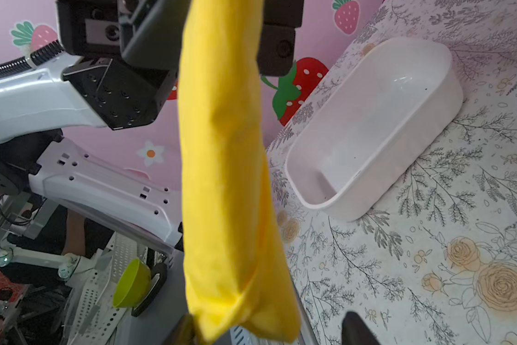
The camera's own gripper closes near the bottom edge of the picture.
Measured along the approach axis, the fingertips are short of the white tray seen at column 394, row 103 by 38.1 centimetres.
The white tray seen at column 394, row 103 lies to the gripper's right.
